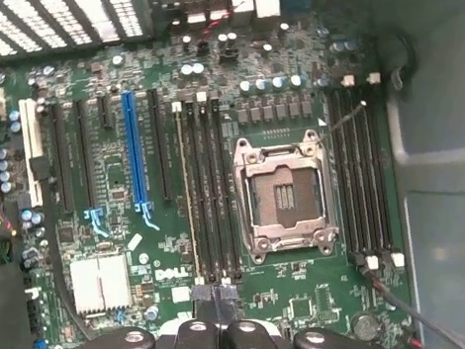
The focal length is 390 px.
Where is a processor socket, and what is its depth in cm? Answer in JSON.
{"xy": [283, 181], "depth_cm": 31.6}
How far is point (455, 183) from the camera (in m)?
0.248
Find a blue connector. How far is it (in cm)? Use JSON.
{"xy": [142, 206], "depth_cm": 30.6}
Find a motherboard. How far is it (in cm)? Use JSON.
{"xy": [220, 153], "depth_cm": 31.7}
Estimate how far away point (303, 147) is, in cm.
31.4
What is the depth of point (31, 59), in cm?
32.4
